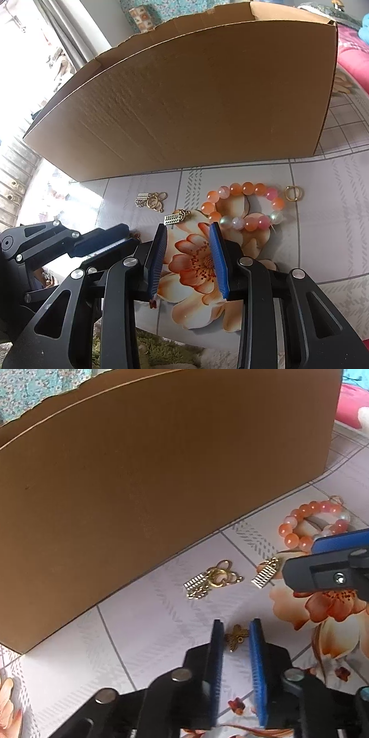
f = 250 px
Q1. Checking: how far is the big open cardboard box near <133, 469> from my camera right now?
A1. 10.8 centimetres

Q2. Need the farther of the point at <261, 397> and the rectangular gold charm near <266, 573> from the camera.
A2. The rectangular gold charm near <266, 573>

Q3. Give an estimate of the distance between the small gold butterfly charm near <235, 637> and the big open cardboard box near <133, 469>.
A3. 10.0 centimetres

